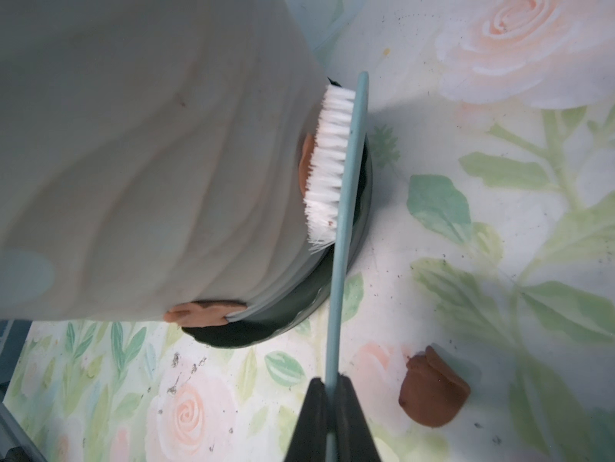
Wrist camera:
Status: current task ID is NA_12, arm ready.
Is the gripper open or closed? closed on a thin handle
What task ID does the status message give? NA_12
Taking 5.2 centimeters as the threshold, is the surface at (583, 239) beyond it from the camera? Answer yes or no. Yes.
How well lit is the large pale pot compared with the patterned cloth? dimmer, mostly in shadow
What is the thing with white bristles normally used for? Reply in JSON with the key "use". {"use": "brushing or scrubbing things clean"}
